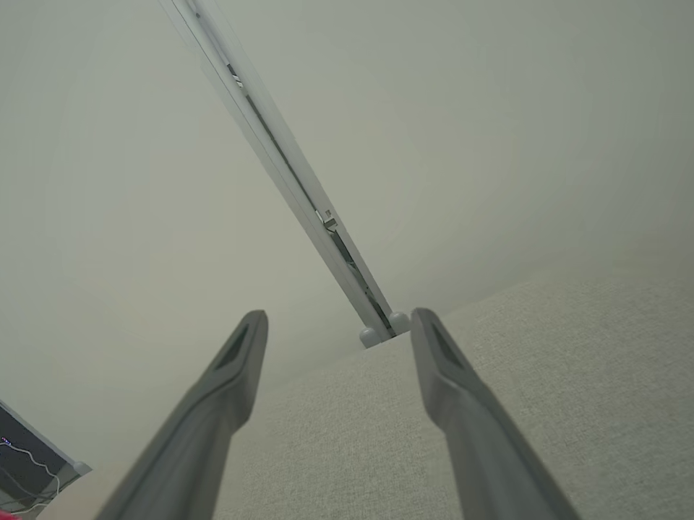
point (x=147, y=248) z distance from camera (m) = 0.724
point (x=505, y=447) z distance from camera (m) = 0.066
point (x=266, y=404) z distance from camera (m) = 0.470
